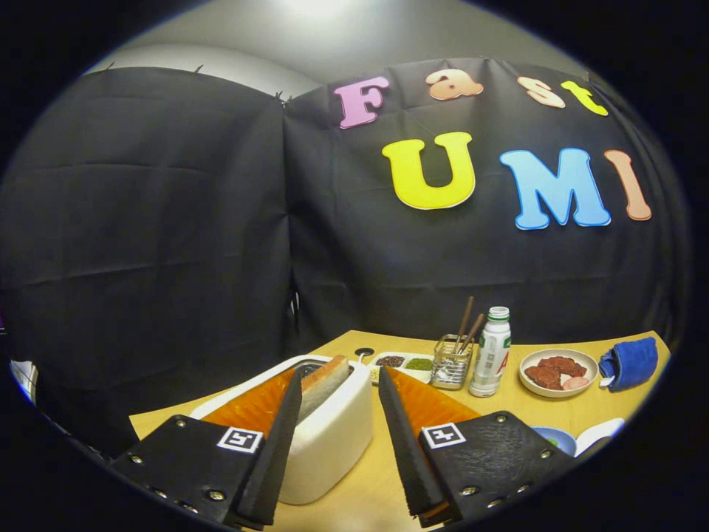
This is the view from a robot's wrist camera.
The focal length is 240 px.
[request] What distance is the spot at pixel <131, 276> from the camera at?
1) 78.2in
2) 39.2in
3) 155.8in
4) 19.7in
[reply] 4
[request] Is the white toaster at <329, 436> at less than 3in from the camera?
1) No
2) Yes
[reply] 1
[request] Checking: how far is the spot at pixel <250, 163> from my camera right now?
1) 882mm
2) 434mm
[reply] 1
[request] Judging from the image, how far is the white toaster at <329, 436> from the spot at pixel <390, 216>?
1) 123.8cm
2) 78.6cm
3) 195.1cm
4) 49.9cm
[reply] 2
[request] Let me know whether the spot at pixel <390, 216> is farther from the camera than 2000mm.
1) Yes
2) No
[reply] 2
